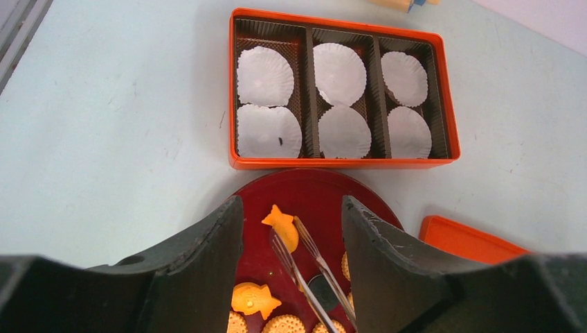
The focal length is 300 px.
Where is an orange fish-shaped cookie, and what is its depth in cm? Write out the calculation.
Position in the image: (284, 225)
Opposite edges: (270, 211), (298, 241)
Size in pixels = √((298 − 270)² + (241 − 211)²) = 41 px
Actual size ≈ 5.3 cm
Depth = focal length × actual size ÷ size in pixels = 300 × 5.3 ÷ 41 = 38.8 cm
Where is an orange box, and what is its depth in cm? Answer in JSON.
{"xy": [339, 165], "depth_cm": 39.6}
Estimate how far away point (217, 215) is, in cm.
11.4
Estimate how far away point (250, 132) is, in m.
0.400
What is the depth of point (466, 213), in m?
0.475
